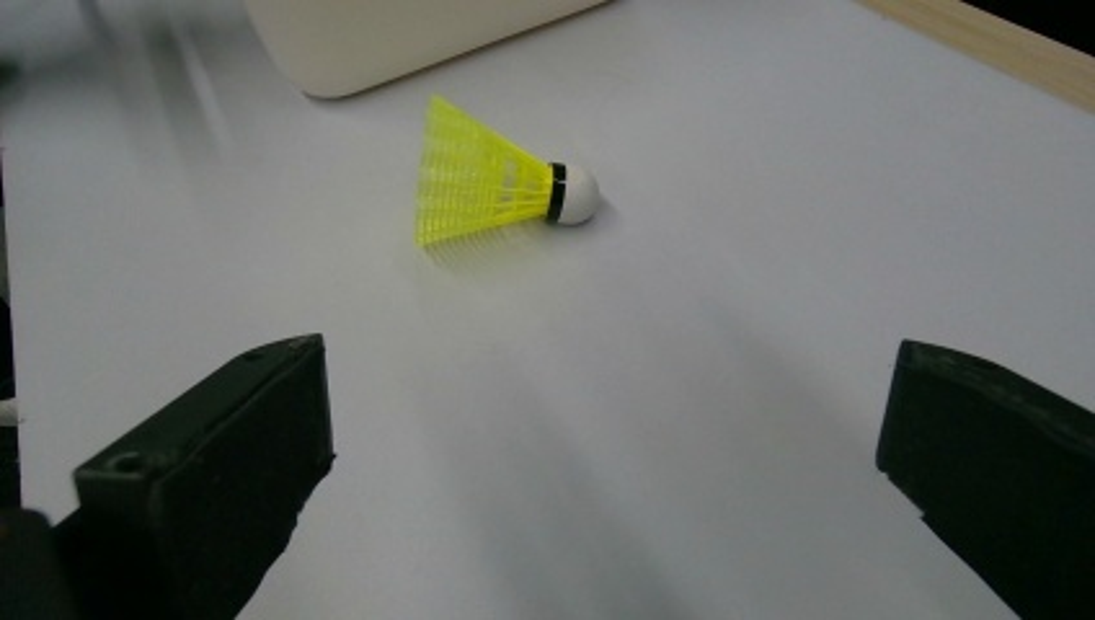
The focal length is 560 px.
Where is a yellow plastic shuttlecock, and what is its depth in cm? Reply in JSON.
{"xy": [489, 187], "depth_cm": 24.2}
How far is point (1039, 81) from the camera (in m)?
0.302
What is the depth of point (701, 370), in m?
0.214
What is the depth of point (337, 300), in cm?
24.7
